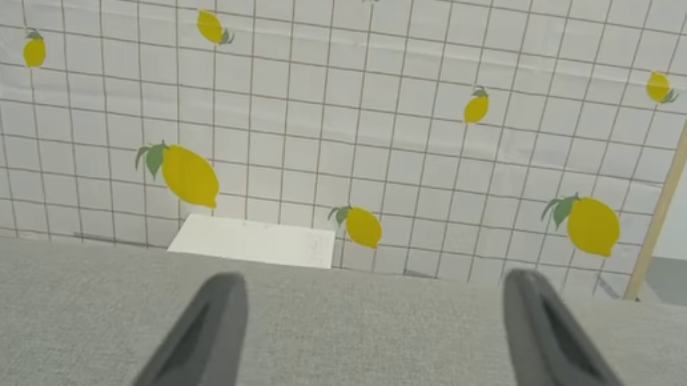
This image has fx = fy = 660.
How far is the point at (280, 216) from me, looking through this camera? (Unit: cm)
93.9 cm.
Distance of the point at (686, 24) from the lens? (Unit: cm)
81.8 cm.
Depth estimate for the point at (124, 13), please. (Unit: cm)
83.3 cm.
